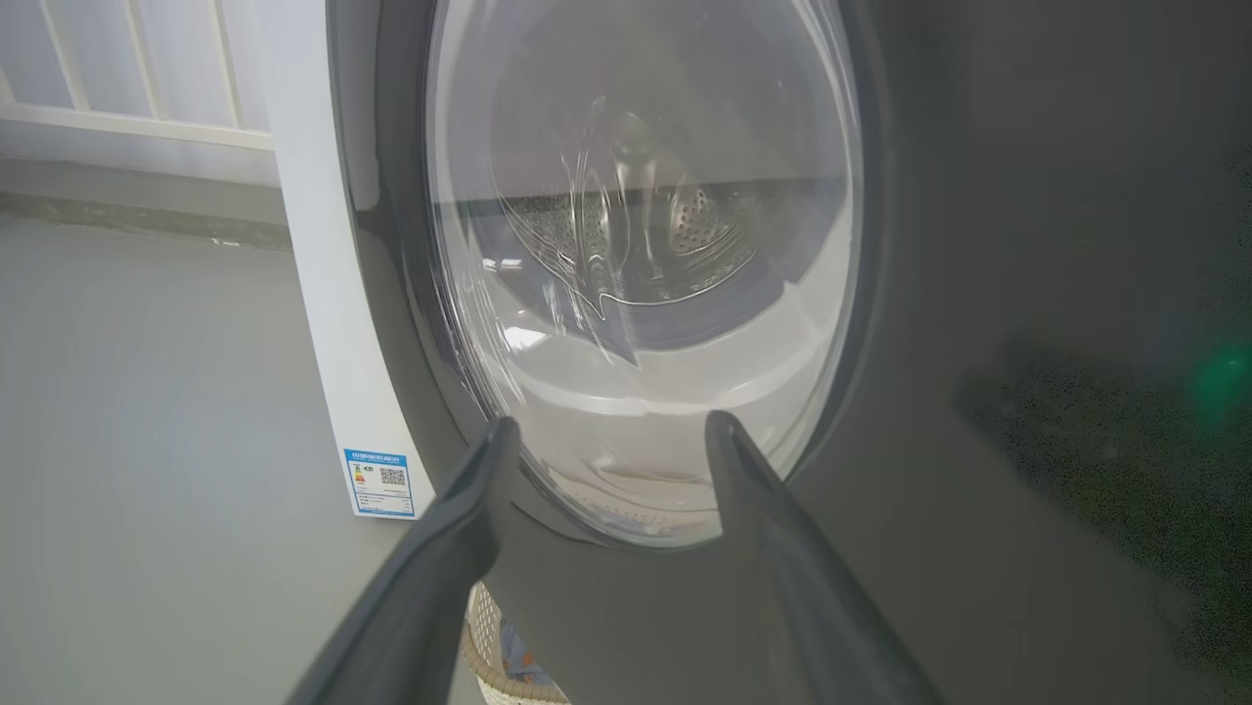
how wide would u say the blue label sticker is
(Unit: centimetres)
7.1
What is the distance between the camera and the blue label sticker? (Unit: centimetres)
53.7
